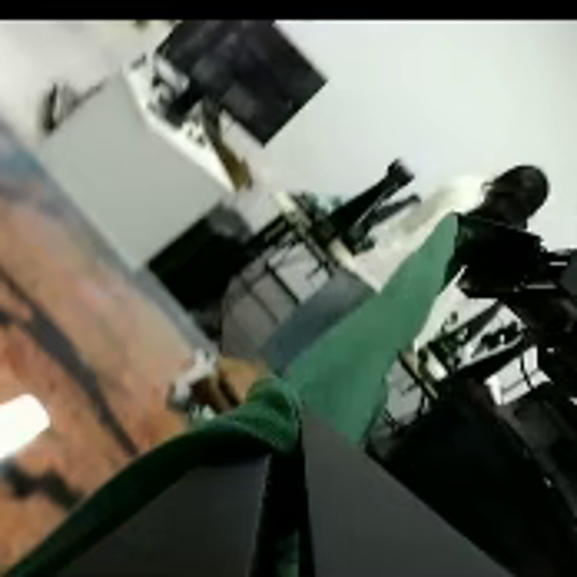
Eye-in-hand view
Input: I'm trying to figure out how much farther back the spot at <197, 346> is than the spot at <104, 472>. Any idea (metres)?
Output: The spot at <197, 346> is 0.433m farther back.
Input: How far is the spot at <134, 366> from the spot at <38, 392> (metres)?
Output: About 0.223m.
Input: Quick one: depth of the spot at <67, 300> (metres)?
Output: About 1.030m from the camera.
